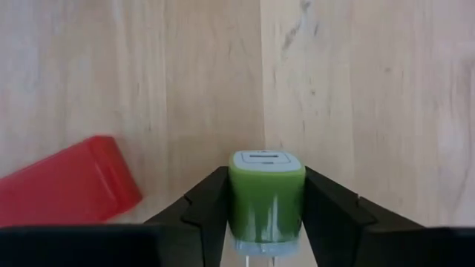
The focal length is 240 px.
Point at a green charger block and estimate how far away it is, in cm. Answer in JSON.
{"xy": [265, 194], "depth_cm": 8.4}
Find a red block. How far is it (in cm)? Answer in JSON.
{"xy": [63, 188], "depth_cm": 9.2}
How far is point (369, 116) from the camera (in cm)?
12.2
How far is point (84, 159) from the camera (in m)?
0.093
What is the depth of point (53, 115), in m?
0.107
